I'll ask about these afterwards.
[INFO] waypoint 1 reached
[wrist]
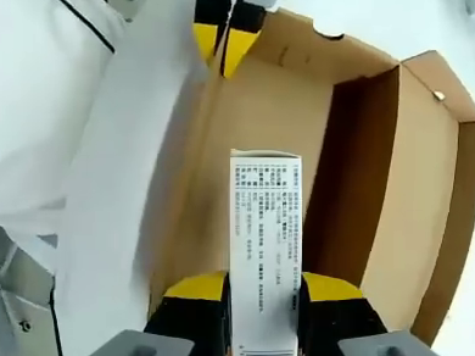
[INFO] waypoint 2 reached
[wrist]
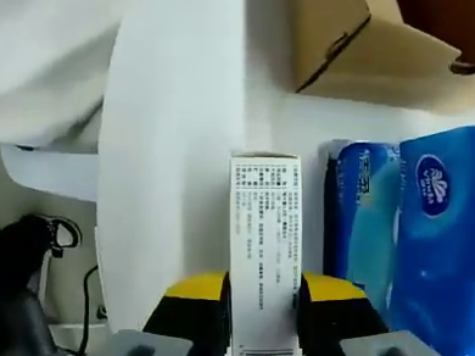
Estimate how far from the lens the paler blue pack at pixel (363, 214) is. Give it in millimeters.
125 mm.
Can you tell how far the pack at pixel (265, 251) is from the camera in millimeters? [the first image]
94 mm.
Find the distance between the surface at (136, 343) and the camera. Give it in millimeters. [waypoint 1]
56 mm.
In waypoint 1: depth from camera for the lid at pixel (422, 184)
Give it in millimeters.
200 mm.
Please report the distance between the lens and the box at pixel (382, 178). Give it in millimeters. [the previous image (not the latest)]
186 mm.
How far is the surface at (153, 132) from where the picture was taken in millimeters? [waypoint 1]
248 mm.
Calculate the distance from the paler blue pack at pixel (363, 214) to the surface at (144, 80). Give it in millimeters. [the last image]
160 mm.
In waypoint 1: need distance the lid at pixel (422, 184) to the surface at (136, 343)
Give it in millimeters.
253 mm.
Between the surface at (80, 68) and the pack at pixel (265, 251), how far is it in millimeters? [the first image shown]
262 mm.
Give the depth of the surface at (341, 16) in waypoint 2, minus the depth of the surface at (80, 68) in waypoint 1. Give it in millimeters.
-125 mm.
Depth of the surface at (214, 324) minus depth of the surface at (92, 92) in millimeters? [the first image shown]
-167 mm.
